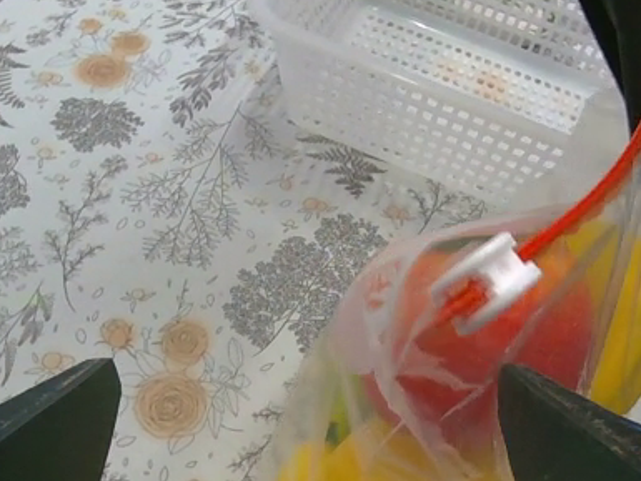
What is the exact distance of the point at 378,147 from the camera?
0.49 m

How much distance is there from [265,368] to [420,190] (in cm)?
19.3

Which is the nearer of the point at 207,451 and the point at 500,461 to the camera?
the point at 500,461

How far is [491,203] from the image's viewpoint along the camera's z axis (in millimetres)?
495

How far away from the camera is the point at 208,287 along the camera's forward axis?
1.341 ft

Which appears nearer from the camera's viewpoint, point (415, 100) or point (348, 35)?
point (415, 100)

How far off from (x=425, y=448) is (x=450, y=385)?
23 mm

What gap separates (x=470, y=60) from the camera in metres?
0.61

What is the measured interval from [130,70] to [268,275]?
0.22 m

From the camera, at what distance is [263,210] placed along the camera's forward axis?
0.46m

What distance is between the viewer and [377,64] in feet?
1.33

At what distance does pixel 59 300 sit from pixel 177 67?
0.23m

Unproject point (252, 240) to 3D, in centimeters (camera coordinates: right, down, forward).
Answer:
(-4.5, 0.1, 43.8)

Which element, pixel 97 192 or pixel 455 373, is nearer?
pixel 455 373

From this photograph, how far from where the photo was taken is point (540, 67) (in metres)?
0.61

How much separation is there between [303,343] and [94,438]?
266mm

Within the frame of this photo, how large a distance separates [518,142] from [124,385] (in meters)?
0.28

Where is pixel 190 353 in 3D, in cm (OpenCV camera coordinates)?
(-7.6, 6.7, 37.8)

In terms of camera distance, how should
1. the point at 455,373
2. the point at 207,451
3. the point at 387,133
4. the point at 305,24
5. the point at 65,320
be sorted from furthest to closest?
the point at 305,24
the point at 387,133
the point at 65,320
the point at 207,451
the point at 455,373

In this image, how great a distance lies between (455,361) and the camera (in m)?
0.17

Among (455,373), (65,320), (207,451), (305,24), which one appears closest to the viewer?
(455,373)

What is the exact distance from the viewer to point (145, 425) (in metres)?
0.35

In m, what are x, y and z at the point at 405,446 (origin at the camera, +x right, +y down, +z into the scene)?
(0.025, 0.061, 0.189)
